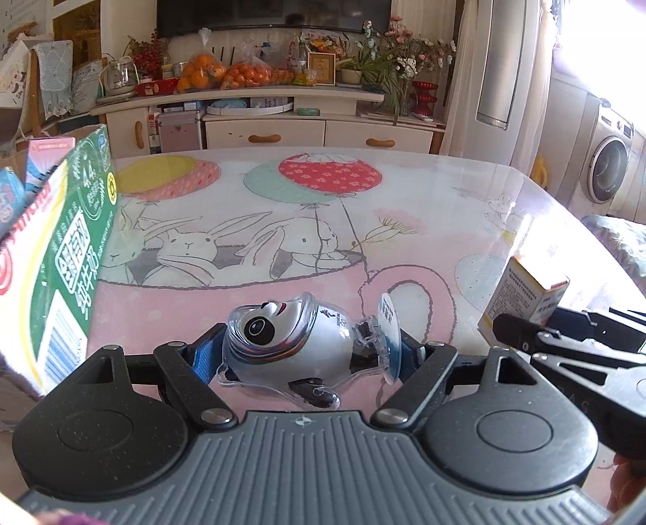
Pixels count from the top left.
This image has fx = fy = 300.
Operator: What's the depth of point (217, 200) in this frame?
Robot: Roughly 0.282 m from the viewpoint.
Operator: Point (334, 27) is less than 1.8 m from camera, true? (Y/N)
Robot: Y
